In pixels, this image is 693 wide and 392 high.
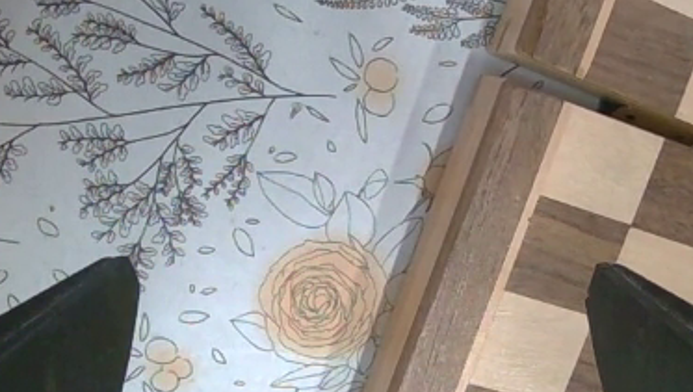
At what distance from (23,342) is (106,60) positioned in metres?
0.140

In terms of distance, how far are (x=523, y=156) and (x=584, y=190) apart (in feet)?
0.071

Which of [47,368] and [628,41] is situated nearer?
[47,368]

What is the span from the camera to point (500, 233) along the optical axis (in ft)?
0.747

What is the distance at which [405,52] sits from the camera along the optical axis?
0.240m

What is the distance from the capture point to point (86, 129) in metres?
0.231

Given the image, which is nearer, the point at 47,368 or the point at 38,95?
the point at 47,368

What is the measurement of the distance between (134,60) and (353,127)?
2.62 inches

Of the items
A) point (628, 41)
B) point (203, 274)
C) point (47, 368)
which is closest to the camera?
point (47, 368)

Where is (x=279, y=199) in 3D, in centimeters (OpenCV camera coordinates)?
(-2.0, 0.1, 24.3)

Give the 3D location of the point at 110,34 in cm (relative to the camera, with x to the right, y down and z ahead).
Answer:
(-6.7, -4.6, 22.8)

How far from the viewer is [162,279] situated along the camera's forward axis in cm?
24.3

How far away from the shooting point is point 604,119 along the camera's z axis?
0.226 m

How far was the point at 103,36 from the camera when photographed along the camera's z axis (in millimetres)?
227

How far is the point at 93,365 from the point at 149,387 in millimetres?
126

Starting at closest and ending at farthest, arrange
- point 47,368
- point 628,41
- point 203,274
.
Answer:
point 47,368 < point 628,41 < point 203,274

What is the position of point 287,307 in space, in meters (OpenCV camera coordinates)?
(-0.018, 0.034, 0.250)

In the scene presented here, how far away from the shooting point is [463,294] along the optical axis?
23.0cm

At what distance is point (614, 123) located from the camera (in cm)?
22.6

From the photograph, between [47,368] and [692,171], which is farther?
[692,171]

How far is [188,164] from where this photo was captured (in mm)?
237

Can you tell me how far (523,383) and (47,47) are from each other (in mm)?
169

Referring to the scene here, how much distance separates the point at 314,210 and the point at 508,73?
73 mm
